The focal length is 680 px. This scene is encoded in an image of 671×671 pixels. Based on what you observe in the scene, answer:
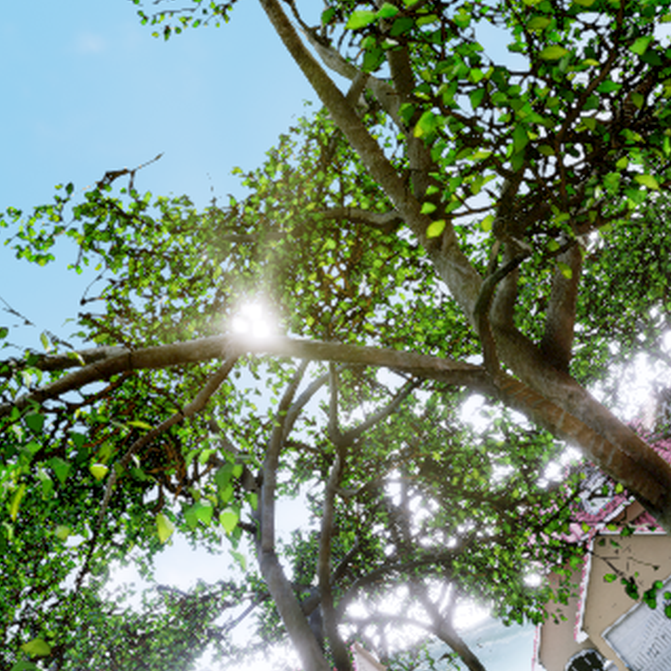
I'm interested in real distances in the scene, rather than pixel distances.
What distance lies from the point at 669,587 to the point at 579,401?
27430mm

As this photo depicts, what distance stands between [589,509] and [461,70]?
3766 cm

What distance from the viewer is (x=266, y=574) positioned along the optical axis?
43.9 feet

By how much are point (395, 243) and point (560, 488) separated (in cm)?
682

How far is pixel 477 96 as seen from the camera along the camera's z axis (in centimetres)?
343

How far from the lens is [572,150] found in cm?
542

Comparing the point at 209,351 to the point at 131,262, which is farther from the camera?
the point at 131,262

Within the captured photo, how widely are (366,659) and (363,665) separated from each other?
0.95 metres

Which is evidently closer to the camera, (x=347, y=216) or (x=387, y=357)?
(x=387, y=357)

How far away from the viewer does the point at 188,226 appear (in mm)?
8243

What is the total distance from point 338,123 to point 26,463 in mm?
5383

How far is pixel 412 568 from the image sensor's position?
13.6 m

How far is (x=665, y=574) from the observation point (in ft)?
98.2

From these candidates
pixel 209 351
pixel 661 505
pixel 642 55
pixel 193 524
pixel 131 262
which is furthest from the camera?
pixel 131 262

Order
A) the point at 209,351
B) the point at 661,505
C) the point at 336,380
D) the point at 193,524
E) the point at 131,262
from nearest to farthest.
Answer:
the point at 193,524 → the point at 209,351 → the point at 661,505 → the point at 131,262 → the point at 336,380

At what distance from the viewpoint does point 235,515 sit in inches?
113

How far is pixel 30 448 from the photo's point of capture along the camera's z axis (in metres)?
3.53

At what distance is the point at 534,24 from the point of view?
3345mm

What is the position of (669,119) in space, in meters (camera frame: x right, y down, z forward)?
(1.97, -1.29, 3.93)

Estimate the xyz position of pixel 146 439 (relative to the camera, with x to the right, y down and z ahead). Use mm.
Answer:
(-1444, 763, 5214)

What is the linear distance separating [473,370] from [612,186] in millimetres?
2872

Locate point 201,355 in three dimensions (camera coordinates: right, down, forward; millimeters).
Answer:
(-1174, 145, 5886)

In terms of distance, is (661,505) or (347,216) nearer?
(661,505)
